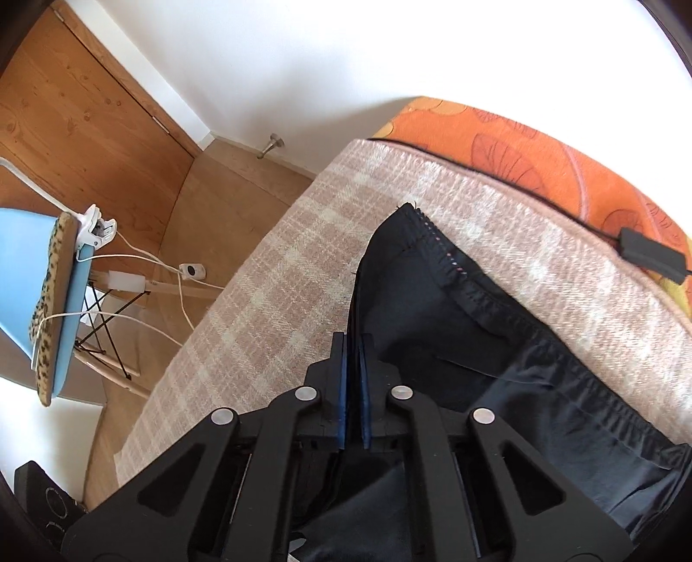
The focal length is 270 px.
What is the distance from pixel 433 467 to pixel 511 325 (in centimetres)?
10.5

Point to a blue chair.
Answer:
(18,270)

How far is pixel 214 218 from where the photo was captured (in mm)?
913

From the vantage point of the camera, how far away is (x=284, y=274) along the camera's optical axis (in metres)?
0.194

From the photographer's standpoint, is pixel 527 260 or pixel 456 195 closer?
pixel 527 260

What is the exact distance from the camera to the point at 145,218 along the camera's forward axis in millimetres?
960

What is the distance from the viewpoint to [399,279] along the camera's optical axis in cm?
15.2

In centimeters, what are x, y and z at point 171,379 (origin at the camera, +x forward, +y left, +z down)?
(19.9, 16.7, 10.3)

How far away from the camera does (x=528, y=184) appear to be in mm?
157

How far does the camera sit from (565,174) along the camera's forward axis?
0.147 m

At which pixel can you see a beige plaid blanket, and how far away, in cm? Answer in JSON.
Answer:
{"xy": [277, 277], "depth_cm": 19.5}

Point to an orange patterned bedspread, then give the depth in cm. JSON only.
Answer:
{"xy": [519, 138], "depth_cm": 17.4}

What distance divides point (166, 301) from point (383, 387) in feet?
3.567

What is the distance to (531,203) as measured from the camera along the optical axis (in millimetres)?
145

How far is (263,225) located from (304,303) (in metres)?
0.669

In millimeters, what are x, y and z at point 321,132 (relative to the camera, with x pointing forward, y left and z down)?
(463, 48, -270)

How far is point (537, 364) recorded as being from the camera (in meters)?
0.108

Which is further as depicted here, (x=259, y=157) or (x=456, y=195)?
(x=259, y=157)

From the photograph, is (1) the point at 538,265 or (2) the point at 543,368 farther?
(1) the point at 538,265

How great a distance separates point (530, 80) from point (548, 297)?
6.74 inches
